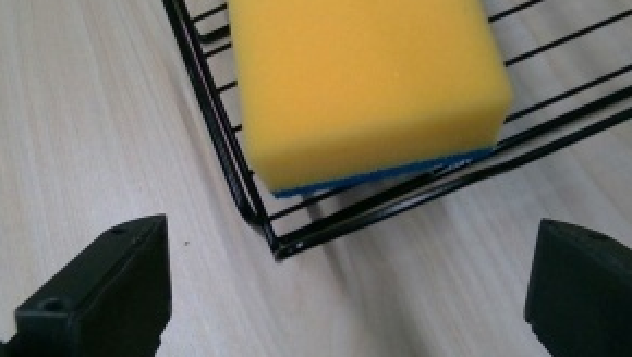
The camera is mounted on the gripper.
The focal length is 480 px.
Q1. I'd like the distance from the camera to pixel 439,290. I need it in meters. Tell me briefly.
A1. Pixel 439,290 sits 0.17 meters from the camera.

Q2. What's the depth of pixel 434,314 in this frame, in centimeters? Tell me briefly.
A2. Pixel 434,314 appears at a camera distance of 17 centimeters.

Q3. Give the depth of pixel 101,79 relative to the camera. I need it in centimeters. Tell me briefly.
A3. Measured from the camera, pixel 101,79 is 22 centimeters away.

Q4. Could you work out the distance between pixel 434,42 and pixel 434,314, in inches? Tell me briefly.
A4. The direct distance between pixel 434,42 and pixel 434,314 works out to 4 inches.

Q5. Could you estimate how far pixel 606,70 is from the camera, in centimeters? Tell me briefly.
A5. In this image, the depth of pixel 606,70 is roughly 19 centimeters.

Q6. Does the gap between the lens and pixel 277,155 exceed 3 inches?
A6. yep

